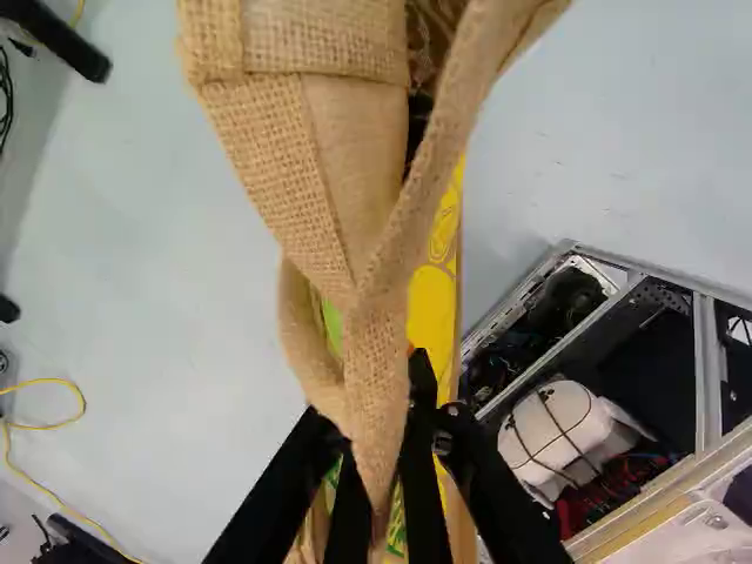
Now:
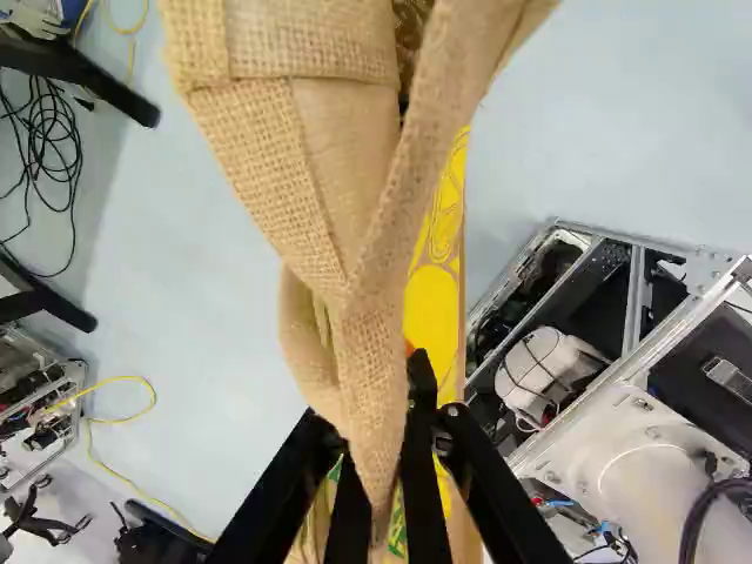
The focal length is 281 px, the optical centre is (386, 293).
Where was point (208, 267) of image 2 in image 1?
[155, 258]
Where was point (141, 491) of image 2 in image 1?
[65, 506]
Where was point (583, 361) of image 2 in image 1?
[618, 433]
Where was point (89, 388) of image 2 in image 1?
[9, 388]
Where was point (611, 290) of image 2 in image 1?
[650, 341]
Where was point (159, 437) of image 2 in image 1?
[87, 451]
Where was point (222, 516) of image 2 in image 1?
[159, 542]
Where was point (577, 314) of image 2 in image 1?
[603, 364]
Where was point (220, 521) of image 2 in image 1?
[156, 547]
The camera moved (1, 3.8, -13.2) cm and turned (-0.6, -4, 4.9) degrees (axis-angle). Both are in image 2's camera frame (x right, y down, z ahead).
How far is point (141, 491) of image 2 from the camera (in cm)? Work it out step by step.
Same point in image 1: (65, 506)
Lens distortion: too large to triangulate
Estimated depth ≈ 144.2 cm
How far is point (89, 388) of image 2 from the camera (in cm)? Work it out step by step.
Same point in image 1: (9, 388)
Lens distortion: too large to triangulate
Estimated depth ≈ 122.0 cm
